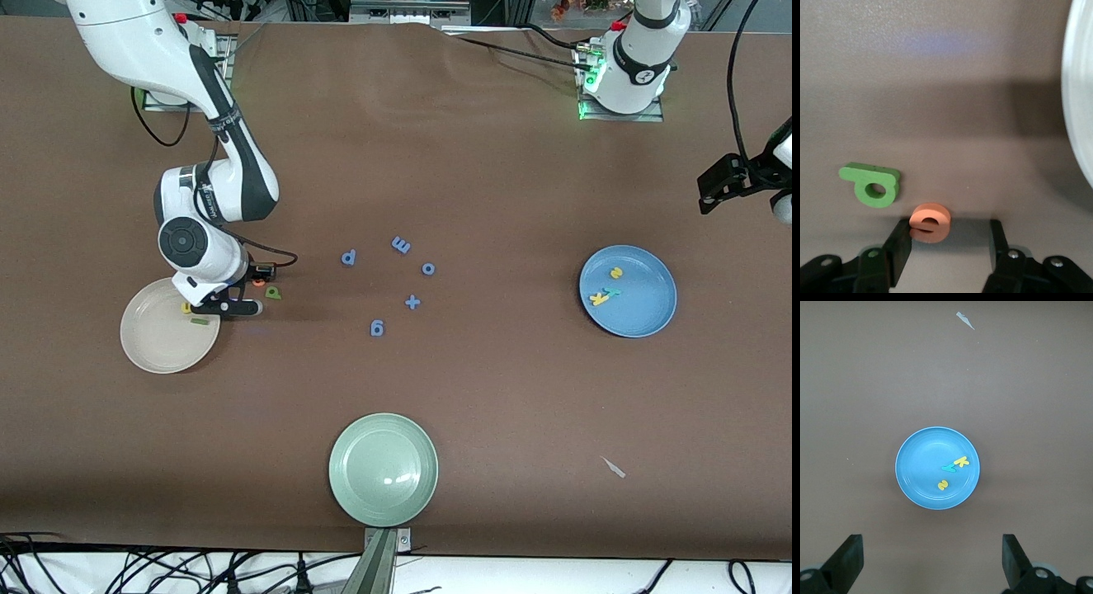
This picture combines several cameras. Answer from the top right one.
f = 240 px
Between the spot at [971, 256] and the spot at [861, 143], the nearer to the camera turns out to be the spot at [861, 143].
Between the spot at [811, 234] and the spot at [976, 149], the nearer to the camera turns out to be the spot at [976, 149].
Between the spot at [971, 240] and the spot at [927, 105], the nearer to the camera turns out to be the spot at [927, 105].
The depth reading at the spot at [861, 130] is 13.7 cm.
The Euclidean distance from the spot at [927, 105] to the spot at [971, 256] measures 10.7 cm.
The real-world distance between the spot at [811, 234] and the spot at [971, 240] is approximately 10.7 cm.
